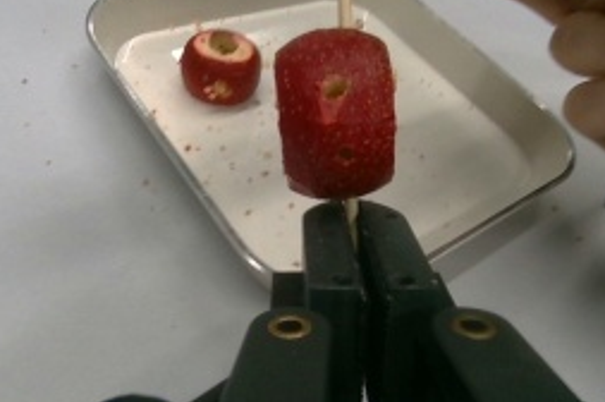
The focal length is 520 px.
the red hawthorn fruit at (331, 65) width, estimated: 1.9 centimetres
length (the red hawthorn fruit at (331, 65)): 2.8 centimetres
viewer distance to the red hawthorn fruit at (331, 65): 8.2 centimetres
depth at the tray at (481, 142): 21.5 centimetres
